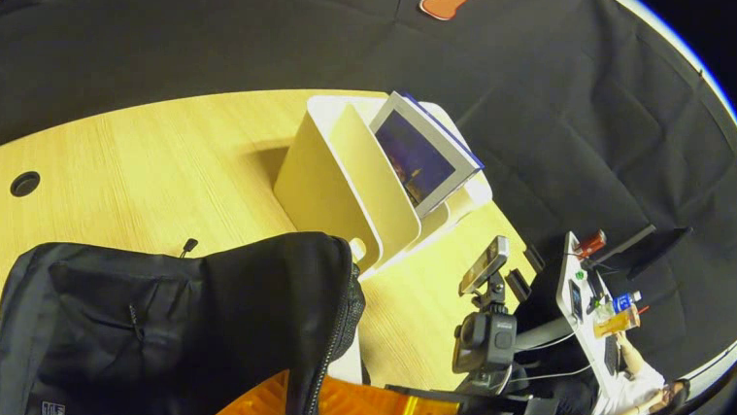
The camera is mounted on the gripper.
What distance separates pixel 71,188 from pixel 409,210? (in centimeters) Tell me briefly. I'd say 49.6 cm.
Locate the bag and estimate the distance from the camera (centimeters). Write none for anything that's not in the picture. 136,338, 21.6 cm
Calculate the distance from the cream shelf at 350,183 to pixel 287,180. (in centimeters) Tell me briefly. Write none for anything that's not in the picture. They're about 13.6 cm apart.
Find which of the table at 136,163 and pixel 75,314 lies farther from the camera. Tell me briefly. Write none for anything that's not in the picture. The table at 136,163 is more distant.
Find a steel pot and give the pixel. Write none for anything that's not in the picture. none
